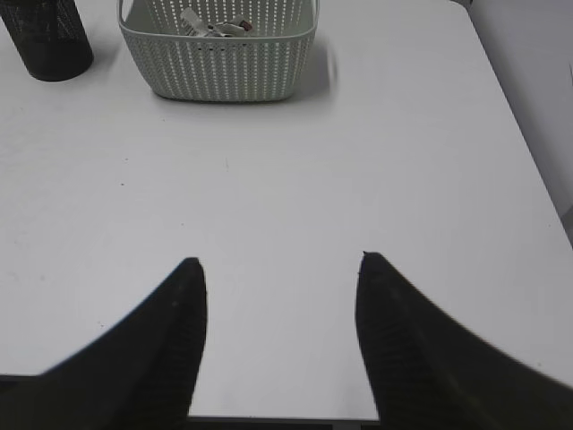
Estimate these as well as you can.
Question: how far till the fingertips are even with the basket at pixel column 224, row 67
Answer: Around 0.370 m.

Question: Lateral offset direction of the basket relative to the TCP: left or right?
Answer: Left.

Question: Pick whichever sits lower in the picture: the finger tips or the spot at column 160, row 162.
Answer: The finger tips.

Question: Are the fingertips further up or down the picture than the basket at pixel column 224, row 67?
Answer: Down.

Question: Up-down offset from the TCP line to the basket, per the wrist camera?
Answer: Up by 0.008 m.

